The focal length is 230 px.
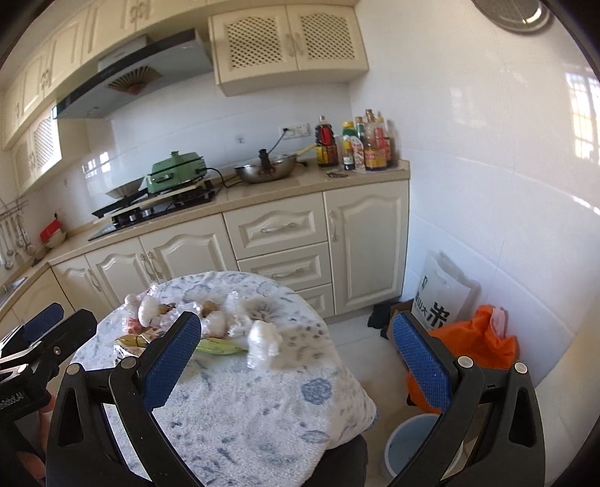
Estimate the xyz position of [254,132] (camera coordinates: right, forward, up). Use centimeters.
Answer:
(-23.2, 123.8, 67.1)

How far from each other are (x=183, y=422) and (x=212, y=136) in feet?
4.496

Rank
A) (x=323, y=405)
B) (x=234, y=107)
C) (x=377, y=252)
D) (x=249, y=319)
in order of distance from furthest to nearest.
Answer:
(x=234, y=107) > (x=377, y=252) > (x=249, y=319) > (x=323, y=405)

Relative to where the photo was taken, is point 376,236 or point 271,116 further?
point 271,116

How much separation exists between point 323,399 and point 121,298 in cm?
116.8

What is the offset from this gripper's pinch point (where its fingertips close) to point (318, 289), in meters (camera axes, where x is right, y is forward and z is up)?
(0.113, 0.957, -0.169)

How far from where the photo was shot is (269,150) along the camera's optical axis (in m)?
1.296

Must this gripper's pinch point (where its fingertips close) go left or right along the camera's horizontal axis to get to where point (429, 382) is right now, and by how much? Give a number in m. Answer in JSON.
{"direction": "right", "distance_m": 0.050}

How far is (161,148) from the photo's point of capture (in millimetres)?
1165

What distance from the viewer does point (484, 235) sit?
55.1cm

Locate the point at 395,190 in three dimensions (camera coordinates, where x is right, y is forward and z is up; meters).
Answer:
(0.442, 0.927, 0.242)

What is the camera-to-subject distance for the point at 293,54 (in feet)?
2.714

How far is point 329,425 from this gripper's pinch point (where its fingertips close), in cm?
18.6

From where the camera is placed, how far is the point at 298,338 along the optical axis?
0.332 metres

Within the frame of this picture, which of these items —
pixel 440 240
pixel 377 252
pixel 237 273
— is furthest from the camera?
pixel 377 252

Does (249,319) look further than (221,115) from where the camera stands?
No

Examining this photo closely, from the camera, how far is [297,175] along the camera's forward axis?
3.510ft

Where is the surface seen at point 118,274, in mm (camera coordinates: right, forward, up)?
(-852, 879, -139)

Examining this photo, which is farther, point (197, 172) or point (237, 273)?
point (197, 172)

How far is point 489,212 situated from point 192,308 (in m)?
0.807

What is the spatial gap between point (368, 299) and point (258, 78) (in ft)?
4.170

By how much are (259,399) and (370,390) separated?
0.827m

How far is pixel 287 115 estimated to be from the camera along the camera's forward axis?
122.3 cm

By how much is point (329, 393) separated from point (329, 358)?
0.189ft

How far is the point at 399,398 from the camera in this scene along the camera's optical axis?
0.754m

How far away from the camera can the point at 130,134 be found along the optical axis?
1.074 m

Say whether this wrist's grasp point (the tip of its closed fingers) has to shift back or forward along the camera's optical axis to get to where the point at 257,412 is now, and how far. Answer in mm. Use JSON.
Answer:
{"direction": "forward", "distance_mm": 99}
